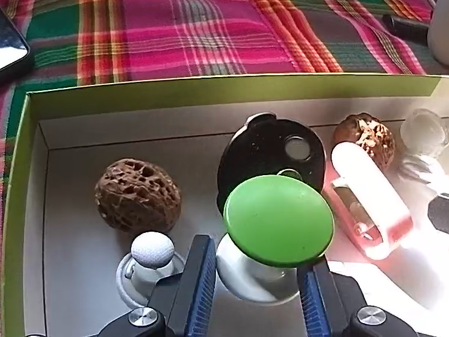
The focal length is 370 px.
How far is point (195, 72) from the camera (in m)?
0.198
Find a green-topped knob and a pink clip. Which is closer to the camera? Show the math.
Green-topped knob: pixel (277, 218), depth ≈ 10.6 cm
Pink clip: pixel (370, 213), depth ≈ 13.7 cm
Depths: 10.6 < 13.7
Answer: green-topped knob
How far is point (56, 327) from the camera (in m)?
0.105
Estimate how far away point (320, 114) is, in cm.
17.8
